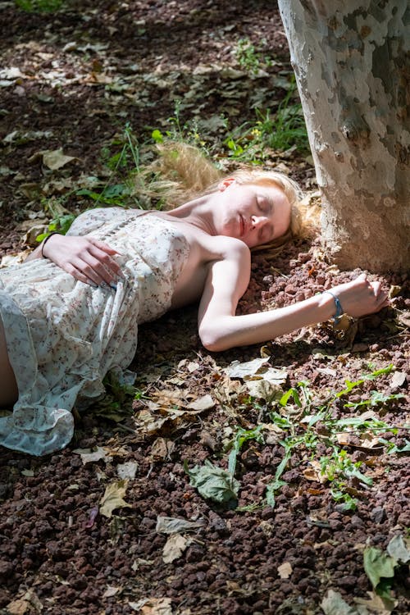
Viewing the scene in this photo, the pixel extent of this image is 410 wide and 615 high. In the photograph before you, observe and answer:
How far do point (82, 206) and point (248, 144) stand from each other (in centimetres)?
137

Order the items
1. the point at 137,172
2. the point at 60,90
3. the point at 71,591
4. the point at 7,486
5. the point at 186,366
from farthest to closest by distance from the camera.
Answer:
the point at 60,90
the point at 137,172
the point at 186,366
the point at 7,486
the point at 71,591

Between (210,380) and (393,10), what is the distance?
6.18ft

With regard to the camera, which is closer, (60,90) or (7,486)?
(7,486)

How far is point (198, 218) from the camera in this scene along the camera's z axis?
433 centimetres

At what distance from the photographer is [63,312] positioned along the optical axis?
349 centimetres

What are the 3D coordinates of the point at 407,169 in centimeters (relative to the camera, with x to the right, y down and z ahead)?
(98, -67, 352)

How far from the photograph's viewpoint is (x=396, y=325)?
3.73 meters

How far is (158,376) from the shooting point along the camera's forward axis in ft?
12.0

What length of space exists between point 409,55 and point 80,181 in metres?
2.80

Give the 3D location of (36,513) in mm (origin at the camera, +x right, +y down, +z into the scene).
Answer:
(-664, 813, 2875)

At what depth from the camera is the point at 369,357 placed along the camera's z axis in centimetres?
360

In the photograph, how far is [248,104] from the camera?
603 cm

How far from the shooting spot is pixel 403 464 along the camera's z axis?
2.96 m

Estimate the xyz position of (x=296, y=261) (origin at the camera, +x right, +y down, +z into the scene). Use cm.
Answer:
(55, -28, 438)

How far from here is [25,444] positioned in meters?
3.18

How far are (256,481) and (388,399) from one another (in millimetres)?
739

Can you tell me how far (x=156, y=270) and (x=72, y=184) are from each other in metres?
1.81

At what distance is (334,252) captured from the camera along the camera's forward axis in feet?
13.5

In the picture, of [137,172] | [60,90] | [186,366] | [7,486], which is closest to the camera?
[7,486]

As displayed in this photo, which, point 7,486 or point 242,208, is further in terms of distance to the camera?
point 242,208

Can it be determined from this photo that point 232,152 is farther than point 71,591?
Yes

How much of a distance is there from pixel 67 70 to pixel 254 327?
168 inches
